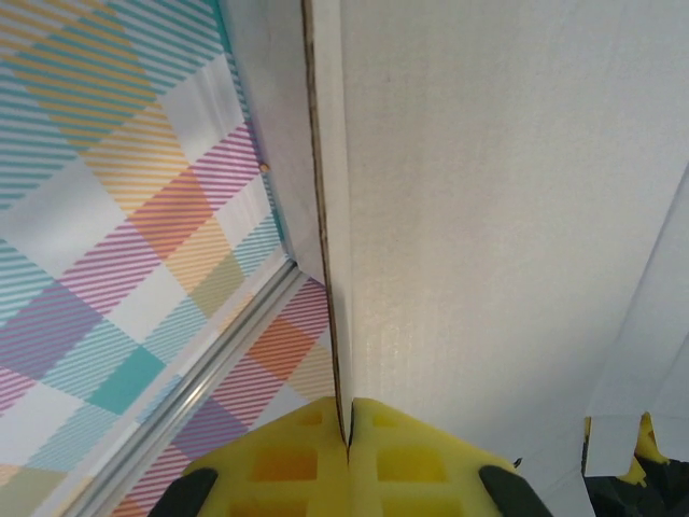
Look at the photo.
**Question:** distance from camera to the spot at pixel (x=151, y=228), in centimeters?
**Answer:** About 46.4 centimeters

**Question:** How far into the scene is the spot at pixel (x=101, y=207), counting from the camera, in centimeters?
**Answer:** About 39.9 centimeters

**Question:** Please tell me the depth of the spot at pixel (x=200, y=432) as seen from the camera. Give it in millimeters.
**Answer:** About 661 millimeters

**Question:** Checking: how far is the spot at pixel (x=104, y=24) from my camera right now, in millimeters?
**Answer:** About 320 millimeters

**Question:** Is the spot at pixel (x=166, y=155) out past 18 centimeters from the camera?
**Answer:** Yep

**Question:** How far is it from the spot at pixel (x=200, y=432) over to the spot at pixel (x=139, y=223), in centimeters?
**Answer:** About 37.7 centimeters

